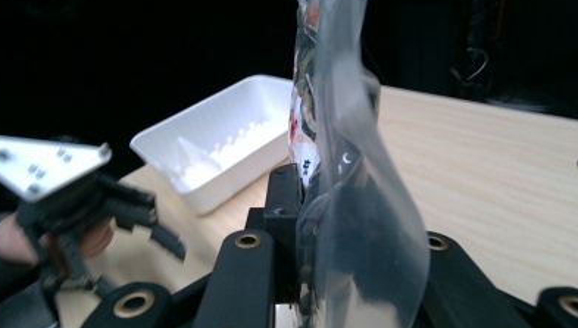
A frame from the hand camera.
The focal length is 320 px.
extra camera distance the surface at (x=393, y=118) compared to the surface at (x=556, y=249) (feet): 0.8
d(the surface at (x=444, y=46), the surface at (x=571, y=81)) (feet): 1.8
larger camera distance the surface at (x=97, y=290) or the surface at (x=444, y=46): surface at (x=444, y=46)
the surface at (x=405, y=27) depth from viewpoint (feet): 4.4
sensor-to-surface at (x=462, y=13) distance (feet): 4.8
